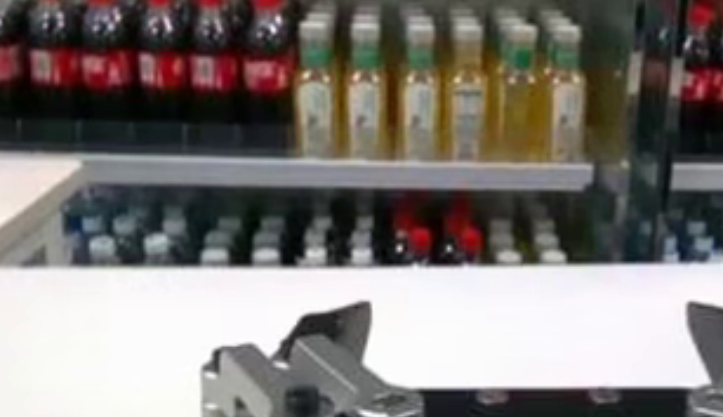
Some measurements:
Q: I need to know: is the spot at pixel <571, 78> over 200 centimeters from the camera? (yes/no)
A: No
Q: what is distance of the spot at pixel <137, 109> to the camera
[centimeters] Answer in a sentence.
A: The distance between the lens and the spot at pixel <137, 109> is 112.3 centimeters.
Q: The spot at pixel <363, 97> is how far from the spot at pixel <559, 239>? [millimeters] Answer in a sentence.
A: A string stretched from the spot at pixel <559, 239> to the spot at pixel <363, 97> would measure 415 millimeters.
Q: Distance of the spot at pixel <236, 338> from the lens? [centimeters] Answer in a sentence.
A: The spot at pixel <236, 338> sits 52.9 centimeters from the camera.
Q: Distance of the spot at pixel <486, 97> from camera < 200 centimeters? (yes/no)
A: Yes
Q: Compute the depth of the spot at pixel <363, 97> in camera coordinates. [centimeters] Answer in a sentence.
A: The camera sees the spot at pixel <363, 97> at a depth of 110.0 centimeters.
